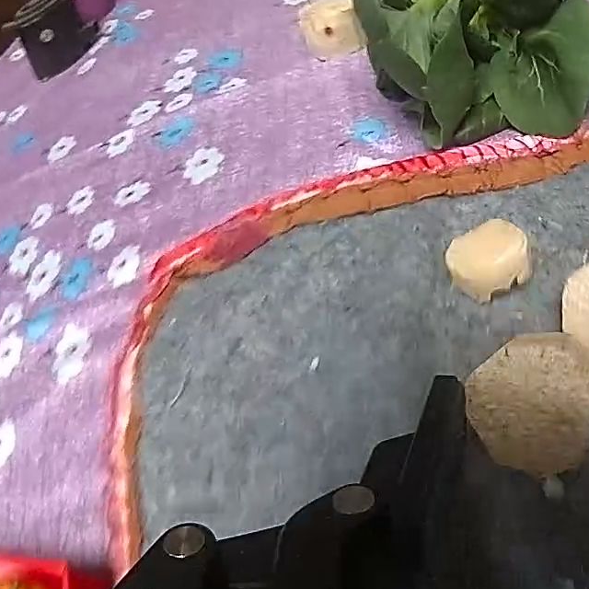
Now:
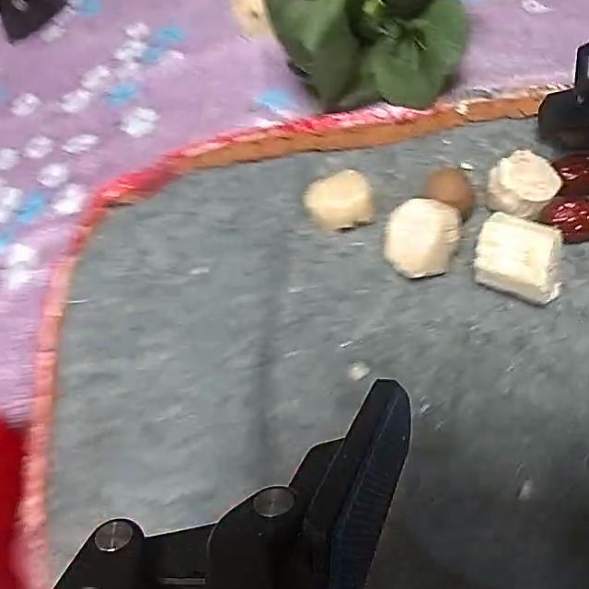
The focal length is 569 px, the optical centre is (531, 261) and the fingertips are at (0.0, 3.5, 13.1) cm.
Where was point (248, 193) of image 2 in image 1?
[364, 257]
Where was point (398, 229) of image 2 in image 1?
[581, 300]
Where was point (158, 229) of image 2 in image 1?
[251, 309]
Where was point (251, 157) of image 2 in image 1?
[360, 209]
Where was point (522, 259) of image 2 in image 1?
out of view
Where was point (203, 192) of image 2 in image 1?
[304, 258]
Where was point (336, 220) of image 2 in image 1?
[486, 286]
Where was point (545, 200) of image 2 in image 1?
out of view
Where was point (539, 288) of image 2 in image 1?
out of view
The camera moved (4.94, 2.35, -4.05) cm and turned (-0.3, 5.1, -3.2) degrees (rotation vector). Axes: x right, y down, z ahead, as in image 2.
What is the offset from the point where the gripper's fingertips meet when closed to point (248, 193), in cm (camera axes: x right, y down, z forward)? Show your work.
Same point in image 1: (364, 257)
Lens distortion: too large to triangulate
Estimated depth ≈ 22.8 cm
Right of the camera ≈ -12.5 cm
Down from the camera ≈ -3.0 cm
From the fingertips = (right, down, depth) − fingertips = (-12.5, -3.0, 22.8) − (0.0, 3.5, 13.1) = (-12.5, -6.5, 9.7) cm
Between the fingers? no
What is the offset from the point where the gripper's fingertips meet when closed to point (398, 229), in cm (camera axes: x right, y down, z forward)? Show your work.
Same point in image 1: (581, 300)
Lens distortion: small
Without the rotation = (581, 300) rotated by (0.3, -5.1, 3.2) degrees = (528, 298)
Shift in x = 528 − 398 = 130 px
Pixels from centre = 528 − 531 = -3 px
Depth = (focal length × move right − pixels from centre × move ahead) / shift = (569 × 4.94 − (-3) × (-4.05)) / 130 = (2810.86 − 12.15) / 130 = 2798.71 / 130 = 21.5 cm
Right of the camera = (x − centre x) × depth / focal length = (398 − 531) × 21.5 / 569 = -5.0 cm
Down from the camera = (y − centre y) × depth / focal length = (229 − 261) × 21.5 / 569 = -1.2 cm
From the fingertips = (right, down, depth) − fingertips = (-5.0, -1.2, 21.5) − (0.0, 3.5, 13.1) = (-5.0, -4.7, 8.4) cm
Between the fingers? no
